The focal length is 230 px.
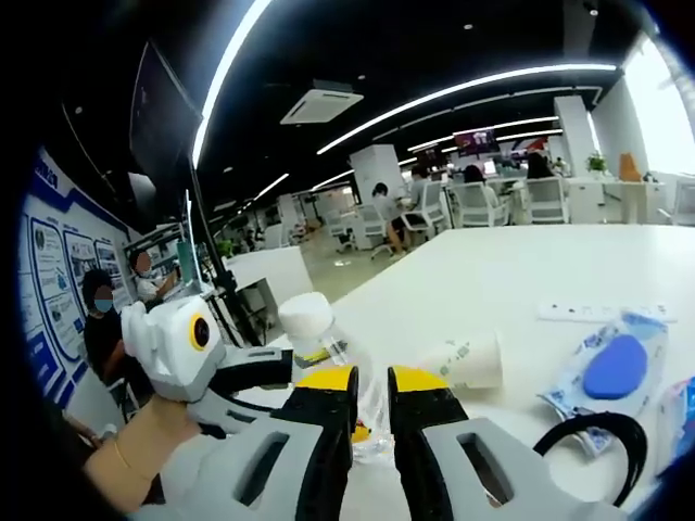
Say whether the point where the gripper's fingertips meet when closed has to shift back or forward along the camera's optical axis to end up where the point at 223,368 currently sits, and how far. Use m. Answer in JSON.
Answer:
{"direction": "forward", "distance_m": 0.032}

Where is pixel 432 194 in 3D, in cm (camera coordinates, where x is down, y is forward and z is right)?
(-86.6, 269.8, 79.0)

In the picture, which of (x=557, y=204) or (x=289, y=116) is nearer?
(x=557, y=204)

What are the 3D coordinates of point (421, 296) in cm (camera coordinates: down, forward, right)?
(6.9, 47.7, 11.2)

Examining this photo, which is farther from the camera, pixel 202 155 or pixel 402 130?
pixel 402 130

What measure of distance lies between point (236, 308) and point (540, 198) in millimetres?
2592

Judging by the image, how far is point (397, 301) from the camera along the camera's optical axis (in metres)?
0.487

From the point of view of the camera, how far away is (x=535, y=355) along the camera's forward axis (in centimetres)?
22.0

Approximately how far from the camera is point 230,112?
7.052ft

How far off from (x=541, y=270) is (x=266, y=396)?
1.904 ft

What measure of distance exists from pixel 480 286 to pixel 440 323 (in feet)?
0.480

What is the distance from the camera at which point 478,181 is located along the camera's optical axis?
210.3 centimetres

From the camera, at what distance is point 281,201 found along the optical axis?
14.730 feet

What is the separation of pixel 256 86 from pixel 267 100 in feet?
1.330

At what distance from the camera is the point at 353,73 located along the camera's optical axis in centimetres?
227.5

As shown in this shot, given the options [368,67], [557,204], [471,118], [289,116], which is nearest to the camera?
[557,204]

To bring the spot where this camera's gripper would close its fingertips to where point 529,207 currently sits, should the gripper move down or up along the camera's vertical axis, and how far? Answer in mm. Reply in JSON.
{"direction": "up", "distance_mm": 651}

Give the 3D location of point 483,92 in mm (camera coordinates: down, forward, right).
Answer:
(-3227, 3019, 2150)

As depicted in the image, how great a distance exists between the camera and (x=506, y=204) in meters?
2.306

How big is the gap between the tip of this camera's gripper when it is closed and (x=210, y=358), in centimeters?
13.9

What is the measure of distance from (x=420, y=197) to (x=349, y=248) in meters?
2.045

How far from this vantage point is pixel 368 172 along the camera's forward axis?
4.617 metres

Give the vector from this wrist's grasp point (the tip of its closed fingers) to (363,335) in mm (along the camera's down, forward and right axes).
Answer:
(72, 269, -22)

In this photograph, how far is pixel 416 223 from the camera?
2667 millimetres

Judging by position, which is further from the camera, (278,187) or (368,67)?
(278,187)

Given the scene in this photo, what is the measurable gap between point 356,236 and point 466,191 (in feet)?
6.982

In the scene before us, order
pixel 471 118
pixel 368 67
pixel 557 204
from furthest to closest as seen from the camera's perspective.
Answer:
pixel 471 118 → pixel 368 67 → pixel 557 204
